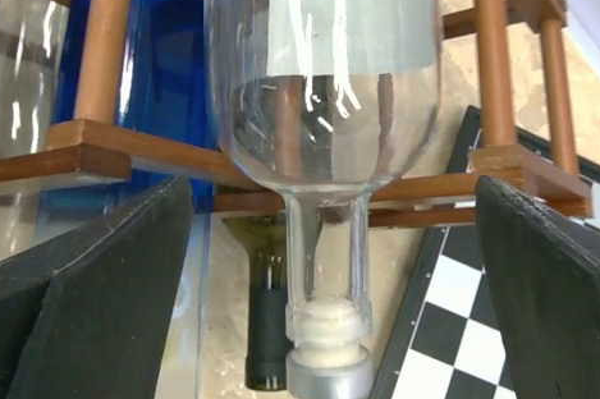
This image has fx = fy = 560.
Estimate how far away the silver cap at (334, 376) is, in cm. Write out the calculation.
True span ~ 3.2 cm
Edges: (287, 380), (372, 374)
Span in pixels = sqrt((372 - 287)**2 + (380 - 374)**2) = 85 px
Depth = focal length * true span / span in pixels = 560 * 3.2 / 85 = 21.1 cm
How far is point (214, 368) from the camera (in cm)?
38.3
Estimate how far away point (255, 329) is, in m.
0.314
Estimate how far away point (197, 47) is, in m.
0.281
